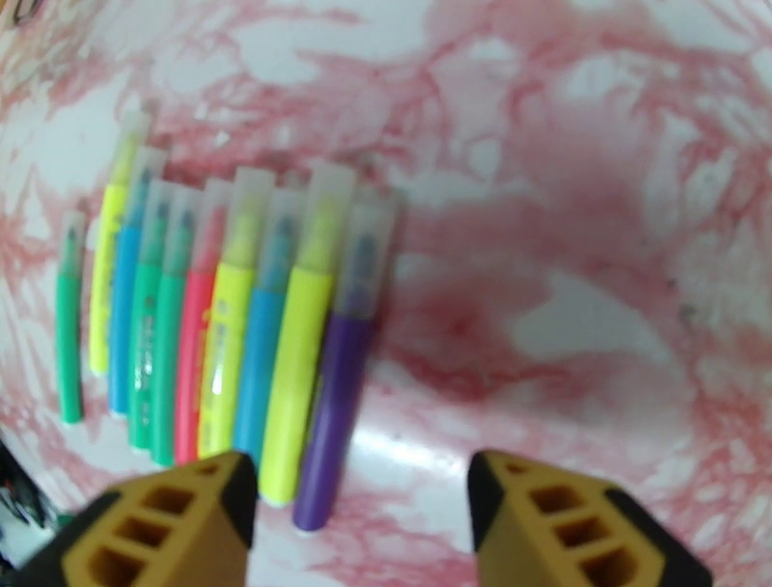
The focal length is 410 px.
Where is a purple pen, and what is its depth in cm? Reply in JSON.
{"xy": [337, 405], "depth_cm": 13.4}
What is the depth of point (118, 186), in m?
0.16
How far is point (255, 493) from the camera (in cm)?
9.0
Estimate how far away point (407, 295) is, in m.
0.14
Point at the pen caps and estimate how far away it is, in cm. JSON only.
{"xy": [290, 207], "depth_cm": 13.7}
